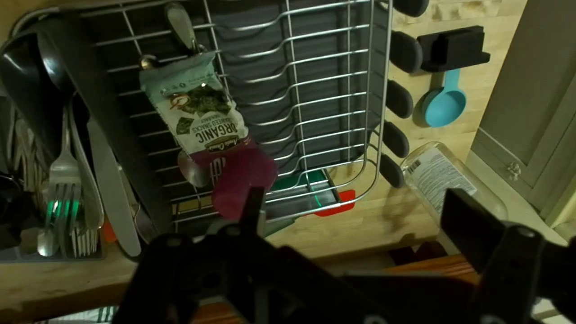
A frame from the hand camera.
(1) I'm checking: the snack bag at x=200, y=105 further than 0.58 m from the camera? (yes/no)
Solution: no
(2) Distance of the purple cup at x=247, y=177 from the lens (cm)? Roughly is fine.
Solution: approximately 42 cm
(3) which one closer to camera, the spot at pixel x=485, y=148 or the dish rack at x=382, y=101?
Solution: the dish rack at x=382, y=101
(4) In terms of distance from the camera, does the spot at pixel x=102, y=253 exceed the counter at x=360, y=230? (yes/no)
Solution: no
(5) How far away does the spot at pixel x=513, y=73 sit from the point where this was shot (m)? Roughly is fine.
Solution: approximately 1.01 m
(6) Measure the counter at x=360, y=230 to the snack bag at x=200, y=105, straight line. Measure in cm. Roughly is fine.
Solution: approximately 49 cm
